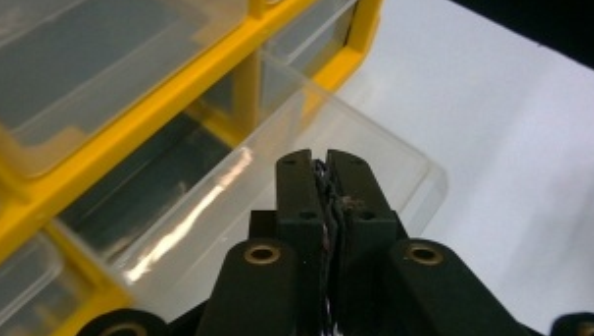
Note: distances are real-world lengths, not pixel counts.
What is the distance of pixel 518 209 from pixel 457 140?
0.06 meters

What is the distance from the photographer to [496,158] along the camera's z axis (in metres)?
0.32

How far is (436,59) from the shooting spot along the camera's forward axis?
368 mm

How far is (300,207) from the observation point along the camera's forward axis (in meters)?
0.09

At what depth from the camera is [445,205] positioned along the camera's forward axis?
292mm

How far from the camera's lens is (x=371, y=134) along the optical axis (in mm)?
191

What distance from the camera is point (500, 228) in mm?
288

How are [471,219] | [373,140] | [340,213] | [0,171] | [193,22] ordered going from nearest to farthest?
[340,213]
[0,171]
[193,22]
[373,140]
[471,219]

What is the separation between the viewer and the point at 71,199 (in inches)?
5.67

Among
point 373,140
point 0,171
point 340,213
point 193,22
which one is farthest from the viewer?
point 373,140

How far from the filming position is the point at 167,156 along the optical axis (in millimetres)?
268

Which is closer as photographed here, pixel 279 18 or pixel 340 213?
pixel 340 213

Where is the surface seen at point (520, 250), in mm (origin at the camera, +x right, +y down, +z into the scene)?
(145, 54, 281)

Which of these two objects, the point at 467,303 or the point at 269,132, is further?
the point at 269,132

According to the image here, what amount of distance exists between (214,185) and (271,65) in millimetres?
66

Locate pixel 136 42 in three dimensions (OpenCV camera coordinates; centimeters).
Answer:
(-5.4, -4.2, 14.0)

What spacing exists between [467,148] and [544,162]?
5.8cm

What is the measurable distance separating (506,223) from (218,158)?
0.20 meters

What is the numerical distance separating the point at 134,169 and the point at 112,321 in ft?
0.68

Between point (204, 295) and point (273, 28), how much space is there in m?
0.15

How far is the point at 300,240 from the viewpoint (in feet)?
0.26

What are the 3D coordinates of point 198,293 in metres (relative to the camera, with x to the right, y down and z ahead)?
(-0.055, 0.070, 0.236)

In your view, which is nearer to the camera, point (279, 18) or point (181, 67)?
point (181, 67)
